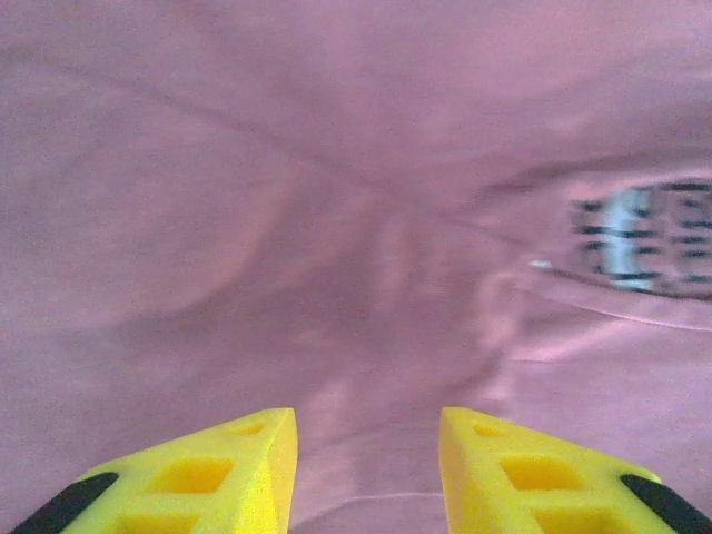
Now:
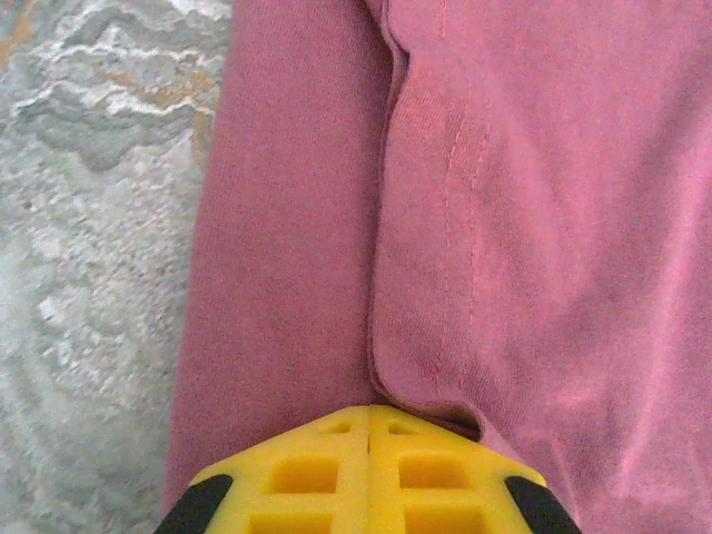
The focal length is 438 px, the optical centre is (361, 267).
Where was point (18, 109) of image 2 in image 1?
out of view
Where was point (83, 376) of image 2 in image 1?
out of view
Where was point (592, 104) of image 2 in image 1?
out of view
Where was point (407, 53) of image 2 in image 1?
out of view
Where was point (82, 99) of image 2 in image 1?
out of view
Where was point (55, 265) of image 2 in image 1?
out of view
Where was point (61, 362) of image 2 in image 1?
out of view
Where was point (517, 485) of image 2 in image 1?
on the gripper
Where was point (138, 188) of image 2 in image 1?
out of view
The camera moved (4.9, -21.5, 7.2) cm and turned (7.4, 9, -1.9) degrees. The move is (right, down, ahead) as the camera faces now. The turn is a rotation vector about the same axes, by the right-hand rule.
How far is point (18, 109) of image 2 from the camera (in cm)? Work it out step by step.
Match in image 1: out of view, so can't triangulate
Depth by eye ≈ 7.8 cm
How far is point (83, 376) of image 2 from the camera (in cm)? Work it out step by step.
Match in image 1: out of view, so can't triangulate
Depth by eye ≈ 8.0 cm
